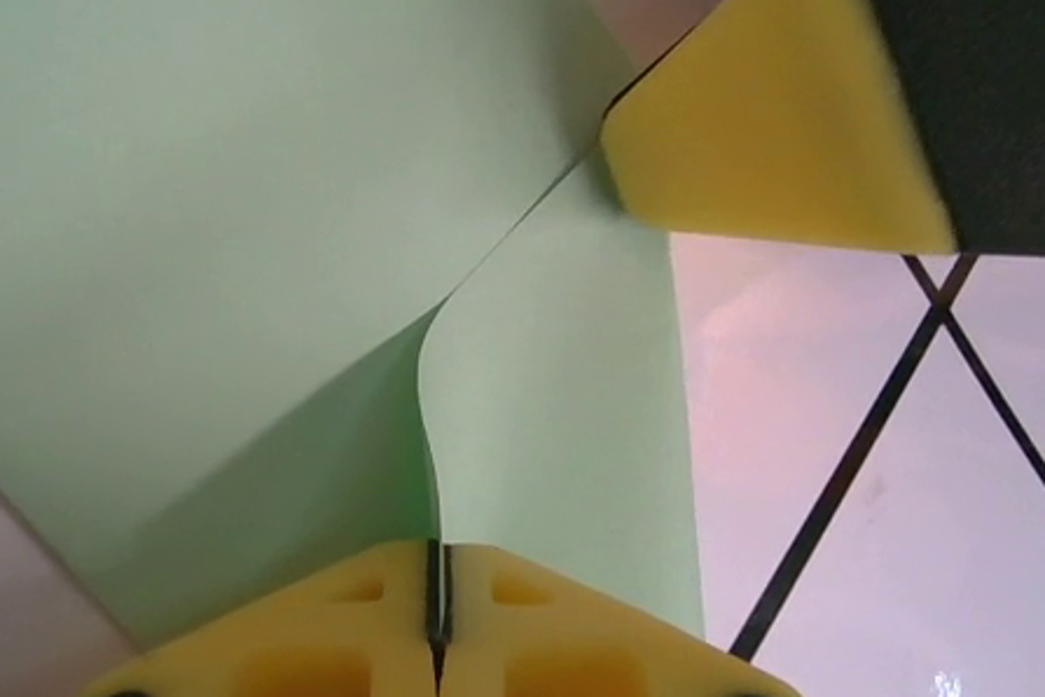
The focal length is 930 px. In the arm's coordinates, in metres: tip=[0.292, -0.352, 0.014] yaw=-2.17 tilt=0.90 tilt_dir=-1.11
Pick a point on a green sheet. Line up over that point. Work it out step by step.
Green sheet: pixel (141, 50)
Spot straight below the gripper: (411, 589)
Offset right in the image ≈ -0.033 m
Offset up in the image ≈ 0.054 m
Image right, in the arm's axes = (cos(yaw), sin(yaw)) = (cos(-2.17), sin(-2.17)) = (-0.564, -0.826)
Image up, in the arm's axes = (-sin(yaw), cos(yaw)) = (0.826, -0.564)
Move = offset right * image right + offset up * image up = -0.033 * (-0.564, -0.826) + 0.054 * (0.826, -0.564) = (0.063, -0.003) m
Target = tip + move = (0.292, -0.352) + (0.063, -0.003) = (0.355, -0.355) m
Length of the move = sqrt(0.063^2 + (-0.003)^2) = 0.063 m
Lined up already (within 0.02 m)? 0.063 >= 0.02, so no
